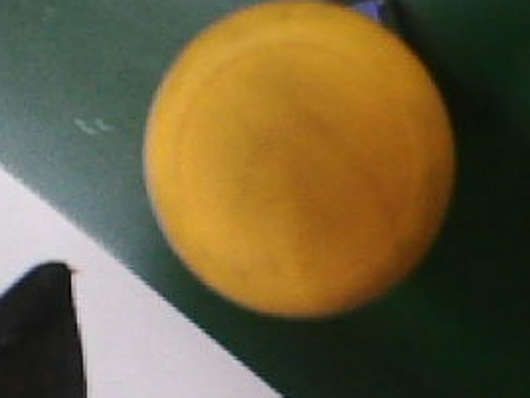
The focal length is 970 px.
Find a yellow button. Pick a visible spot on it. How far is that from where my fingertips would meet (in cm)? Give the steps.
Where the fingertips would meet: at (352, 327), depth ≈ 11.7 cm
Yellow button: at (303, 155), depth ≈ 11.9 cm
Forward = object depth - fingertip depth = 11.9 - 11.7 = 0.2 cm
Right of the fingertips ≈ -0.6 cm
Down from the fingertips ≈ -2.1 cm
Straight-line distance = √(forward² + right² + down²) = √(0.2² + (-0.6)² + (-2.1)²) = 2.2 cm
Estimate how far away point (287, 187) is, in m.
0.12
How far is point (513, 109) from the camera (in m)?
0.19
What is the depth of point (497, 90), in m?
0.19
